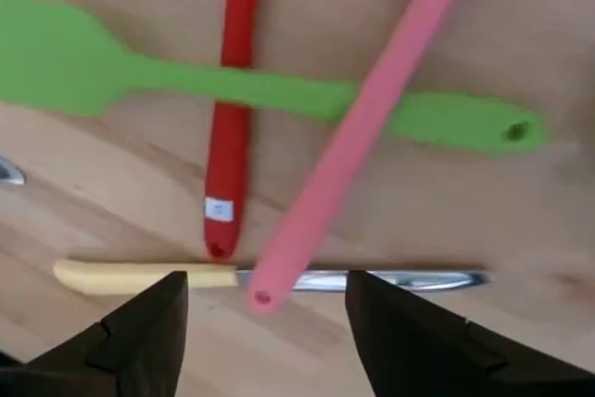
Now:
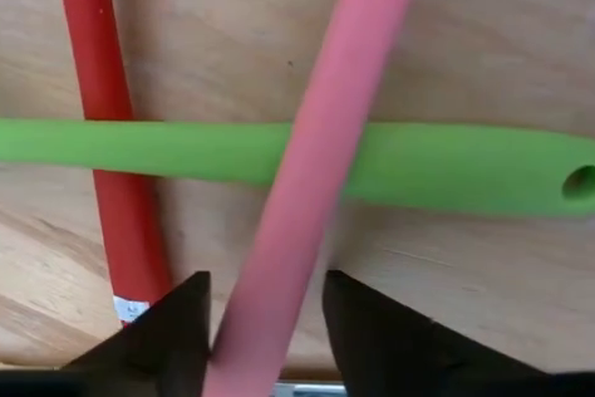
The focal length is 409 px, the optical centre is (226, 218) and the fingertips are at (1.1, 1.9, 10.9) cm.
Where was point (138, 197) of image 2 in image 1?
[241, 129]
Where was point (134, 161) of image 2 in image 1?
[256, 96]
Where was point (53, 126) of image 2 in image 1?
[200, 69]
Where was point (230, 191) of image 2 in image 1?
[303, 129]
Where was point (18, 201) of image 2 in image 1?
[135, 128]
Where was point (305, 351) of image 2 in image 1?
[332, 247]
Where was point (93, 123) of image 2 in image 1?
[226, 70]
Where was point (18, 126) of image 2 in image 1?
[176, 67]
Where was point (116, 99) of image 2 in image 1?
[244, 54]
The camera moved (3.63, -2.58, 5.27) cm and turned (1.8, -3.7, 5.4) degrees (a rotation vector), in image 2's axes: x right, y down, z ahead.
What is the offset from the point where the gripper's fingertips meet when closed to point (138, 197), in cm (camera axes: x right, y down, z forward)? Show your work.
Same point in image 1: (241, 129)
Lens distortion: small
Corrected for the turn = (241, 129) rotated by (-1.8, 3.7, -5.4) degrees = (259, 140)
Parallax in x = 259 - 138 = 121 px
Pixels from centre = 259 - 226 = 33 px
Depth = (focal length · move right - pixels from centre · move ahead) / parallax = (409 · 3.63 - 33 · 5.27) / 121 = (1484.67 - 173.91) / 121 = 1310.76 / 121 = 10.8 cm
Right of the camera = (x - centre x) · depth / focal length = (138 - 226) · 10.8 / 409 = -2.3 cm
Down from the camera = (y - centre y) · depth / focal length = (197 - 218) · 10.8 / 409 = -0.6 cm
From the fingertips = (right, down, depth) - fingertips = (-2.3, -0.6, 10.8) - (1.1, 1.9, 10.9) = (-3.4, -2.5, -0.1) cm
Would the fingertips close on that exact spot? no
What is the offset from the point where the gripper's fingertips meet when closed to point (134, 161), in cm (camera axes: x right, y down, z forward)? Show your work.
Same point in image 1: (256, 96)
Lens distortion: small
Corrected for the turn = (256, 96) rotated by (-1.8, 3.7, -5.4) degrees = (271, 106)
Parallax in x = 271 - 134 = 137 px
Pixels from centre = 271 - 226 = 45 px
Depth = (focal length · move right - pixels from centre · move ahead) / parallax = (409 · 3.63 - 45 · 5.27) / 137 = (1484.67 - 237.15) / 137 = 1247.52 / 137 = 9.1 cm
Right of the camera = (x - centre x) · depth / focal length = (134 - 226) · 9.1 / 409 = -2.0 cm
Down from the camera = (y - centre y) · depth / focal length = (161 - 218) · 9.1 / 409 = -1.3 cm
From the fingertips = (right, down, depth) - fingertips = (-2.0, -1.3, 9.1) - (1.1, 1.9, 10.9) = (-3.1, -3.2, -1.8) cm
Would the fingertips close on that exact spot? no
